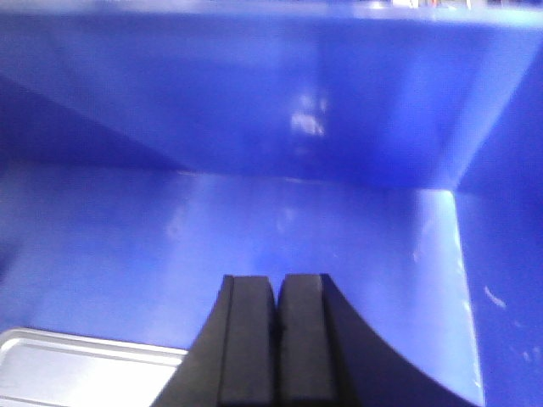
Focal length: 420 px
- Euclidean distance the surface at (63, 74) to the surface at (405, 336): 32.9 centimeters
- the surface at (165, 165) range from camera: 40.4 centimeters
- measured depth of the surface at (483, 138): 32.0 centimeters
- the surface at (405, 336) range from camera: 30.9 centimeters
